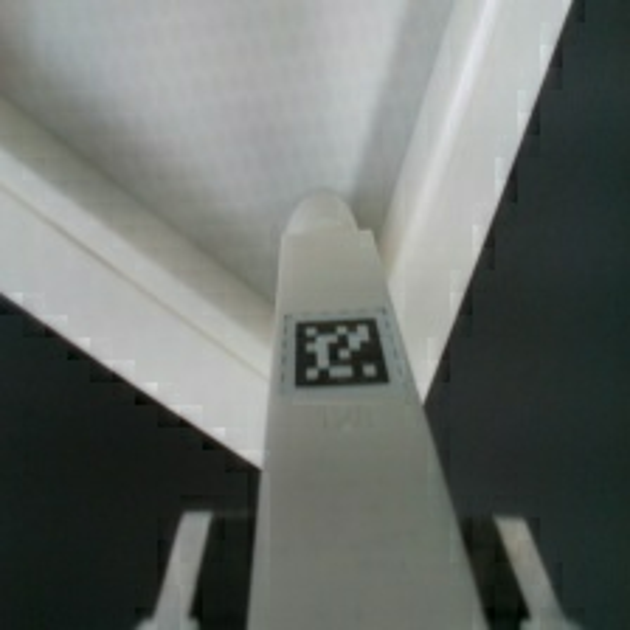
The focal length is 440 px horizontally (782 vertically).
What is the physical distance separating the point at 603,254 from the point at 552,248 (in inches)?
0.93

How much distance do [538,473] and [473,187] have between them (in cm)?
10.7

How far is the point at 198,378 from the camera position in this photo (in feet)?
0.537

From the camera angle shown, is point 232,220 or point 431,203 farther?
point 232,220

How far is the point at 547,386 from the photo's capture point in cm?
20.7

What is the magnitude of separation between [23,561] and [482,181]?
0.220m

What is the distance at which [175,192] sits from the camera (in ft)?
0.572

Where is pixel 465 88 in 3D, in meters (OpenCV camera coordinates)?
(0.048, -0.041, 0.147)

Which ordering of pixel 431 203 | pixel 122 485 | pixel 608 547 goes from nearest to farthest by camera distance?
pixel 431 203
pixel 122 485
pixel 608 547

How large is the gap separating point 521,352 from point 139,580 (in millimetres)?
188

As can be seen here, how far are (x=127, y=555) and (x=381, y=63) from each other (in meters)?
0.168

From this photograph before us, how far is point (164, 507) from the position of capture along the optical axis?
0.673 ft

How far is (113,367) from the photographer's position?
0.161 metres

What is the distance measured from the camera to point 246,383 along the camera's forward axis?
0.166 meters

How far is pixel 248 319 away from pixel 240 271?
0.065 ft

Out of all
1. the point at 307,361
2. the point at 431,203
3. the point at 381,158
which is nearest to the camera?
the point at 307,361

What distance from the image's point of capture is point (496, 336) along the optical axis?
200 millimetres

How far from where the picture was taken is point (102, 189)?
0.537 feet

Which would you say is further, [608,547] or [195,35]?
[608,547]

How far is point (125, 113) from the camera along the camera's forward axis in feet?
0.548

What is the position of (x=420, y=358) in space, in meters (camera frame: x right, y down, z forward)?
(0.038, 0.010, 0.168)

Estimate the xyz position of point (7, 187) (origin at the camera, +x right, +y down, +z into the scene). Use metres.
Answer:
(-0.102, -0.023, 0.146)

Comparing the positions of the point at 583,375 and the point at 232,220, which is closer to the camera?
the point at 232,220
